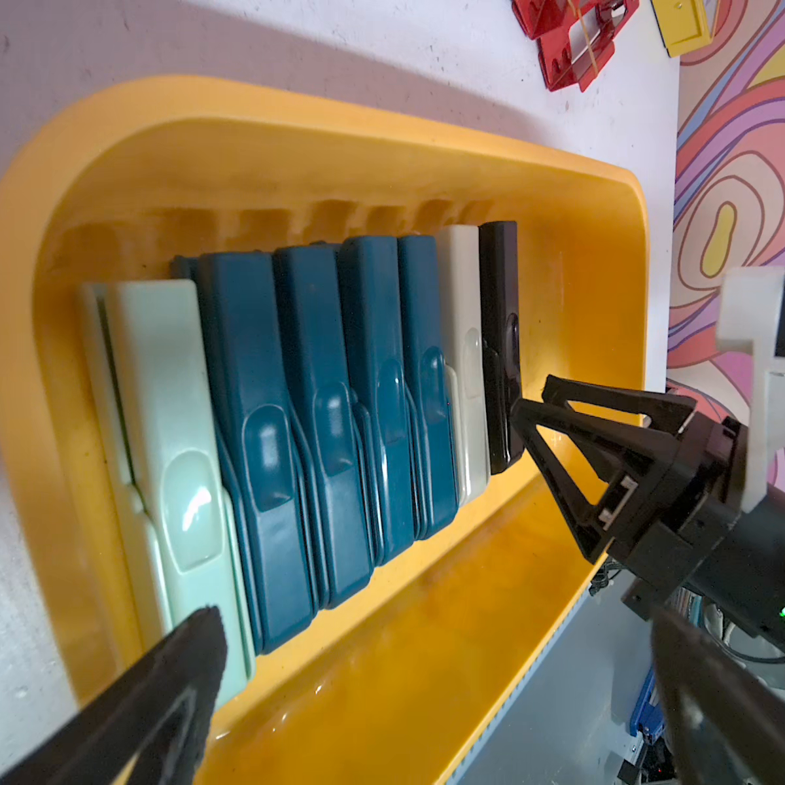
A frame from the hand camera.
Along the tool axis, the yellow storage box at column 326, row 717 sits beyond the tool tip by 0.054 m.
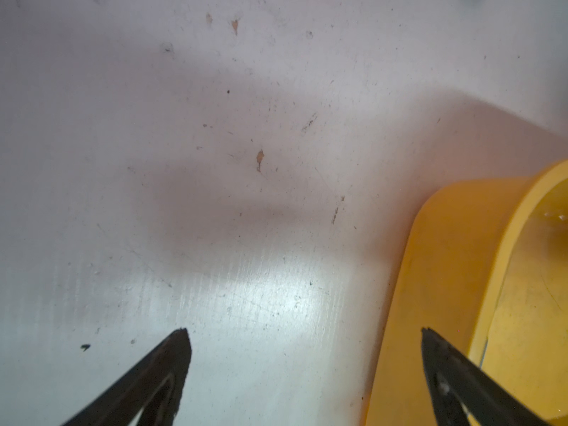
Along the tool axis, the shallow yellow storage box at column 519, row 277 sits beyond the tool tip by 0.098 m.
